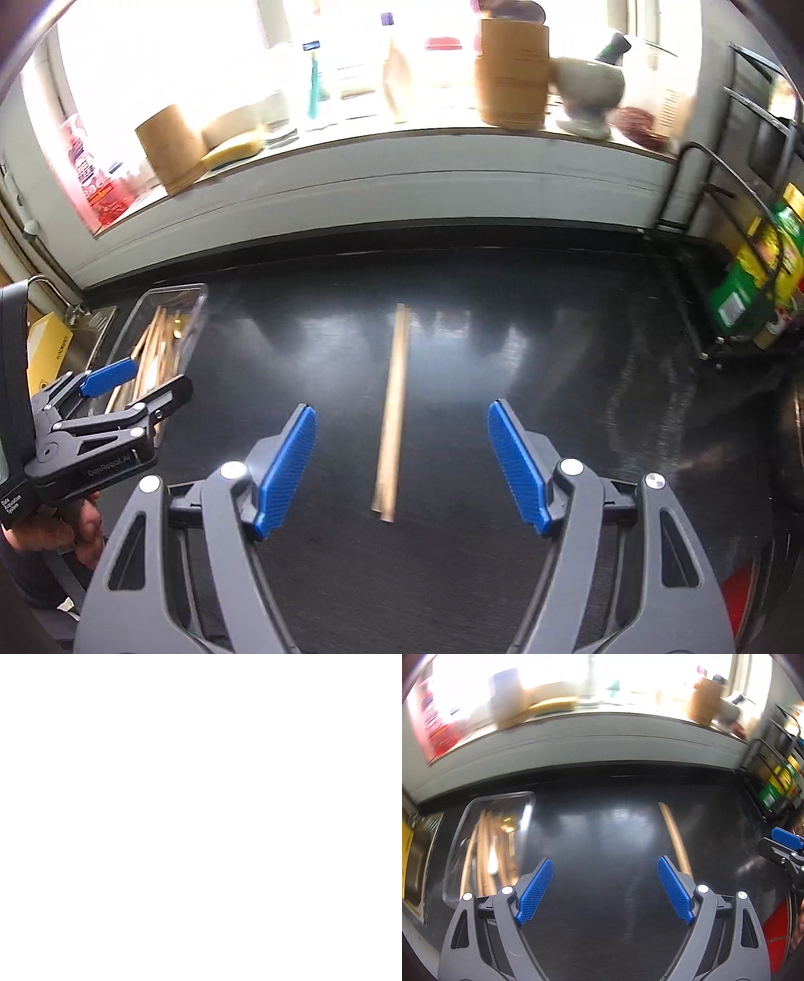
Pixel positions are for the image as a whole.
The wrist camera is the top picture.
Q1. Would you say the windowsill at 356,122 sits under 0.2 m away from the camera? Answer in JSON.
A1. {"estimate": false}

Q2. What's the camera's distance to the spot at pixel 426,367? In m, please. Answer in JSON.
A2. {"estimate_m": 0.329}

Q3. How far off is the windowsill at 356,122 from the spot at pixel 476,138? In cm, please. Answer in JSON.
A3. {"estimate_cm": 16.3}

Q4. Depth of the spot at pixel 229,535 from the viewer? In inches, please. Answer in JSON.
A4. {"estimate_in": 1.9}

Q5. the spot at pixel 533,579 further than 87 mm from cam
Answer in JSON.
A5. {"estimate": true}

